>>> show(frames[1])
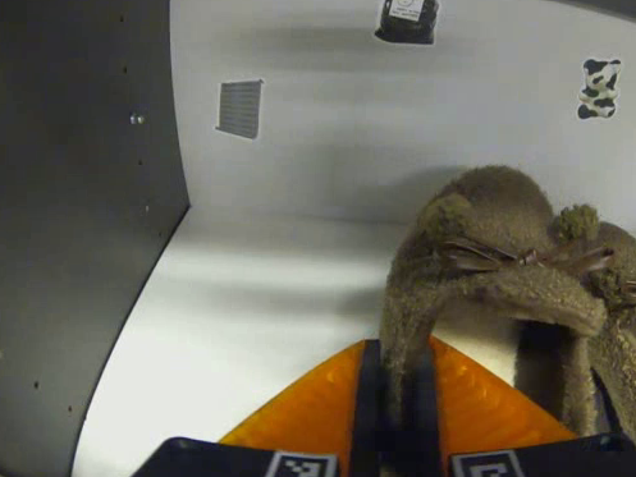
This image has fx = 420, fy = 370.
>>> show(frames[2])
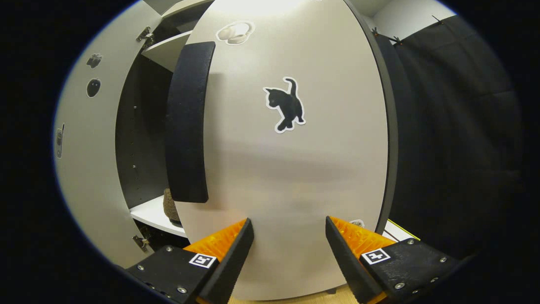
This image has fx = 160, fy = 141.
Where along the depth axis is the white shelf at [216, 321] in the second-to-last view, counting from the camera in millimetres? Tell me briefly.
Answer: 253 mm, roughly.
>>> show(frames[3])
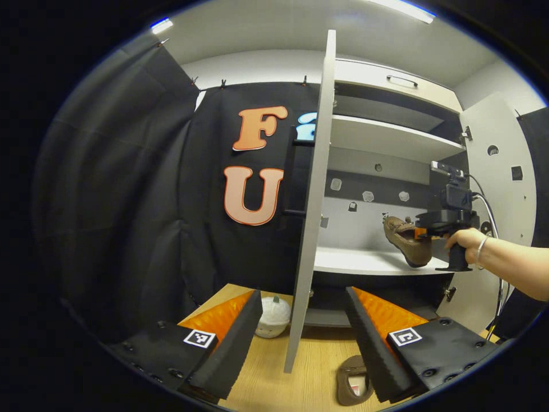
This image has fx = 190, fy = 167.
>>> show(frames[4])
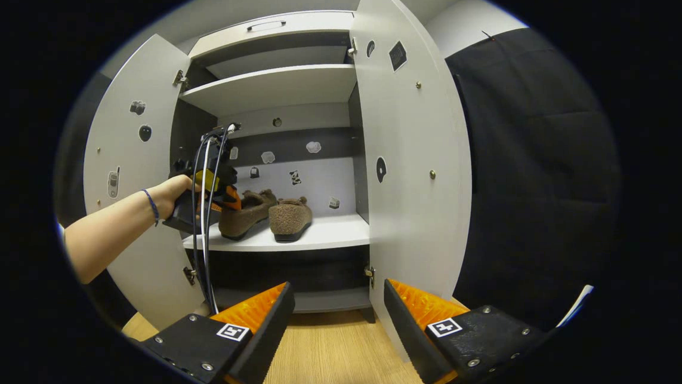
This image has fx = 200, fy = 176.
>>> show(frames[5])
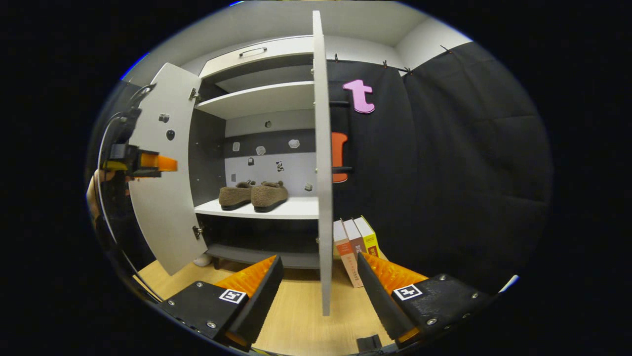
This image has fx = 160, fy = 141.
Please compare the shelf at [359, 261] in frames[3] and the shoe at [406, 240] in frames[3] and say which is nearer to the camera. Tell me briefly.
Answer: The shoe, by the look of it.
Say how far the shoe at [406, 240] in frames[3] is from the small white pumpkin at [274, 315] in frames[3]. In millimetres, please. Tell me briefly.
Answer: ~458 mm
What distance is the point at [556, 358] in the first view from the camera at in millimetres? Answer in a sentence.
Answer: Its depth is about 133 mm.
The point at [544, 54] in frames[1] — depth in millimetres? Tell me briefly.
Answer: 213 mm or so.
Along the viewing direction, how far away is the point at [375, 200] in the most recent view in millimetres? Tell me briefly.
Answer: Depth: 902 mm.
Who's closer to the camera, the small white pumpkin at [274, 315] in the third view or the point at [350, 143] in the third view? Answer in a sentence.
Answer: That's the small white pumpkin at [274, 315] in the third view.
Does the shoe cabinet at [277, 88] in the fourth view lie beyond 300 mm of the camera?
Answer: yes
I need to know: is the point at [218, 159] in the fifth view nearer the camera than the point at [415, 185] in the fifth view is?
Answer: yes
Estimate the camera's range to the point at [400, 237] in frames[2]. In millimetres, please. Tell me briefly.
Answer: Looks like 224 mm.
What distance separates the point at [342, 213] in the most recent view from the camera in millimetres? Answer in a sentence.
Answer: That's 916 mm.
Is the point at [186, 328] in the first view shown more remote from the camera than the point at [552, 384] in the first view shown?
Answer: yes
